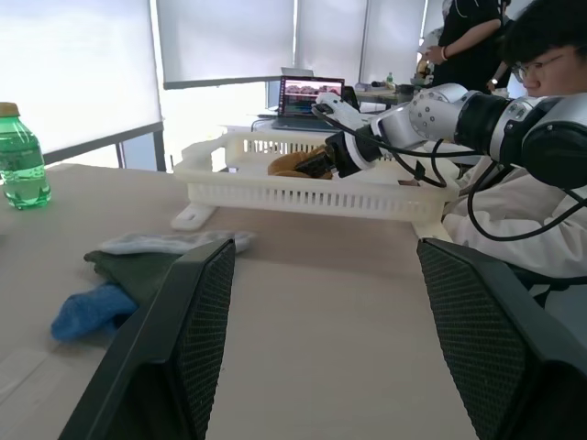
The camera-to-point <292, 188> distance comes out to 0.420 m.
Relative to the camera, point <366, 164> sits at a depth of 0.470 m.
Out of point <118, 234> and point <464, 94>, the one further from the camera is point <118, 234>.
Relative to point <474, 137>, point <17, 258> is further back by 0.063 m.
